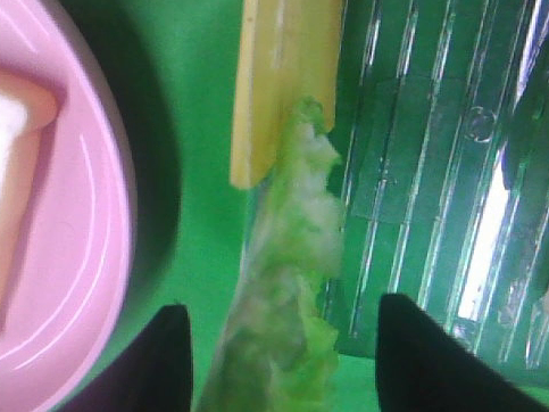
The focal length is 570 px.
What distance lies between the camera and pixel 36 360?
0.712 ft

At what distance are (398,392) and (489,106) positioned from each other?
0.366ft

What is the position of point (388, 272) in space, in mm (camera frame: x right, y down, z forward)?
(41, 24, 205)

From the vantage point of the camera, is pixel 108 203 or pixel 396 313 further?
pixel 108 203

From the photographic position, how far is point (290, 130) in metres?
0.138

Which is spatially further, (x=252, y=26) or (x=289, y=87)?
(x=289, y=87)

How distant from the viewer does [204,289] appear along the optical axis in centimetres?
21.5

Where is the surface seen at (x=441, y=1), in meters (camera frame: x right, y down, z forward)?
(0.051, -0.062, 0.173)

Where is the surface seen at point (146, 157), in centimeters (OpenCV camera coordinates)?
(-4.5, -1.7, 19.9)

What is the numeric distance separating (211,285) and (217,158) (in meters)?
0.050

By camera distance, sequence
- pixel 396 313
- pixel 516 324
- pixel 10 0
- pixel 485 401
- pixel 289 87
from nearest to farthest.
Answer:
pixel 485 401 → pixel 396 313 → pixel 289 87 → pixel 10 0 → pixel 516 324

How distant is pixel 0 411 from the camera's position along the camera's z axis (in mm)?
214

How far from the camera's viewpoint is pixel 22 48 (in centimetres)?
18.3

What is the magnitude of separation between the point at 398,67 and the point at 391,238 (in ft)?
0.194

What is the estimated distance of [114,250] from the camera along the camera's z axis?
0.191 m

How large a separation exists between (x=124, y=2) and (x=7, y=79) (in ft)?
0.146

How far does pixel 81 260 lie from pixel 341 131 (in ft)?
0.341

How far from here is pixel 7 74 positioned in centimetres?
18.4

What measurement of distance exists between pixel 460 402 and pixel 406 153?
4.76 inches

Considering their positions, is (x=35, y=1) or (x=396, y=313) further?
(x=35, y=1)

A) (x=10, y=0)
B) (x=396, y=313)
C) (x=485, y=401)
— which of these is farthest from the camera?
(x=10, y=0)

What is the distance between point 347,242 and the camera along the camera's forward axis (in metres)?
0.203

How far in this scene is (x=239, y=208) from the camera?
202mm
